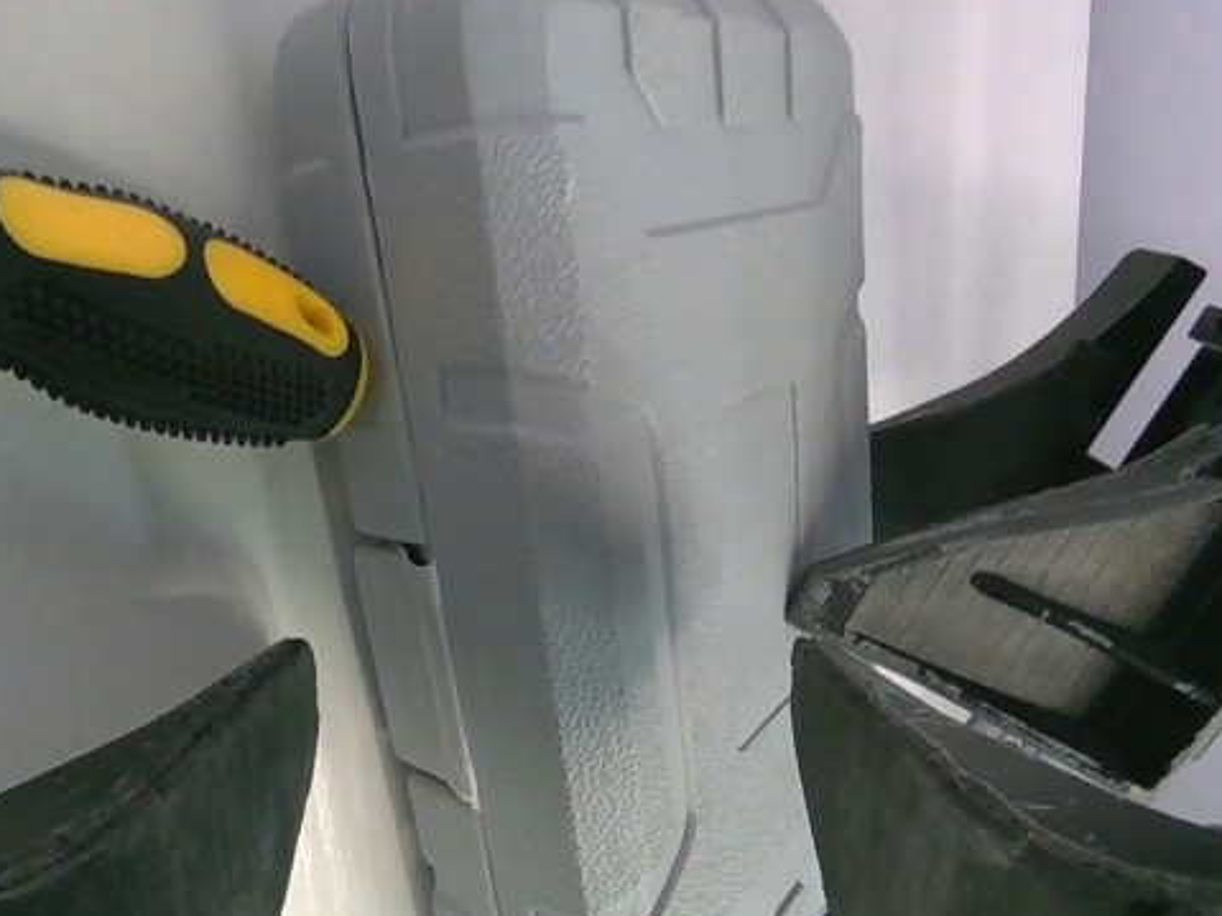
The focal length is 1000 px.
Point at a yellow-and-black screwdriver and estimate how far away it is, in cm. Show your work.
Location: (118, 302)
Edges: (14, 371), (70, 185)
Apparent span = √((70 - 14)² + (371 - 185)²) = 194 px
True span ≈ 2.0 cm
Depth = focal length × true span / apparent span = 1000 × 2.0 / 194 = 10.3 cm
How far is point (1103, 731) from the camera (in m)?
0.202
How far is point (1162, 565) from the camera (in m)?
0.192
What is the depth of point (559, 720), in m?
0.144
